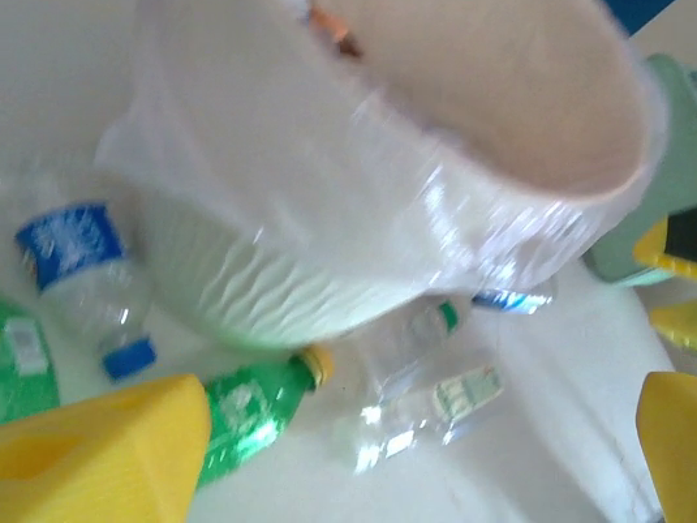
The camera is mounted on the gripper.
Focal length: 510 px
Suppose the green bottle at (254, 399) is centered in the frame; which way should the camera turn to center the blue cap at (136, 356) instead, right or left? -> left
If a sheet were pulled sideways across the picture so it covered the blue cap at (136, 356) before the green bottle at (254, 399), which side would it come from, left or right? -> left
